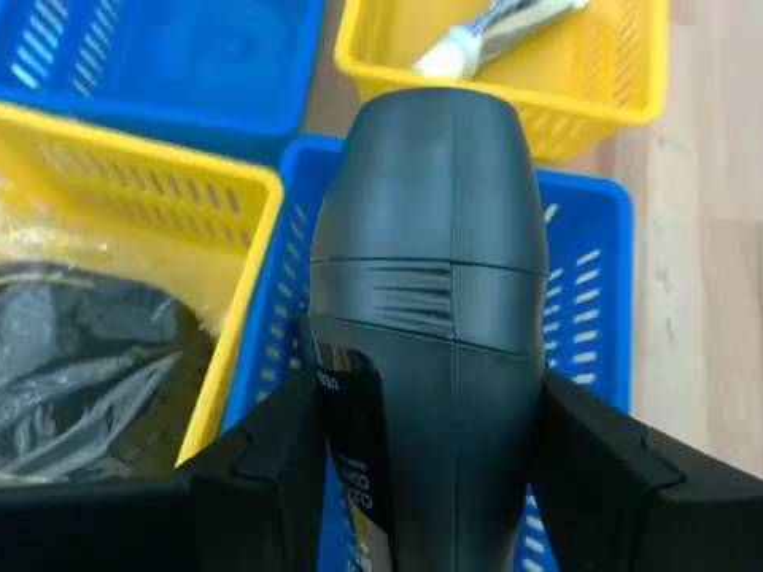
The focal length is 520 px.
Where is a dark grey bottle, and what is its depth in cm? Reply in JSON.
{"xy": [428, 256], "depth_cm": 7.9}
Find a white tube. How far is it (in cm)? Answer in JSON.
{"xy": [477, 40], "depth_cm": 21.3}
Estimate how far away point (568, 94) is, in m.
0.24
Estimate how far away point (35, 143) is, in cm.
17.1
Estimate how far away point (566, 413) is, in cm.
7.9
